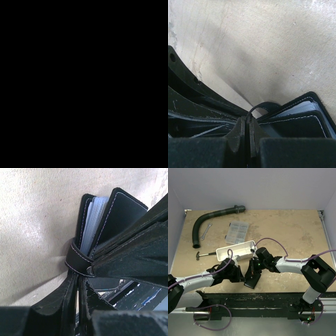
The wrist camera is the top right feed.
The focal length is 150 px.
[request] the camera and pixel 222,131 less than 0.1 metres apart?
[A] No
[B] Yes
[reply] A
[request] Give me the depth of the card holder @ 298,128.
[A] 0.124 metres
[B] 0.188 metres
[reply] A
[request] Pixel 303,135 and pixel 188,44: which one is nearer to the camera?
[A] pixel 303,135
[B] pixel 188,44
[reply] A
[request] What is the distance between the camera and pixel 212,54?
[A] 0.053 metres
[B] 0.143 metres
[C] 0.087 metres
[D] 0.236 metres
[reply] D
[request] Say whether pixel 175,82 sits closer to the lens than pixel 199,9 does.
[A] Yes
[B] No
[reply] A
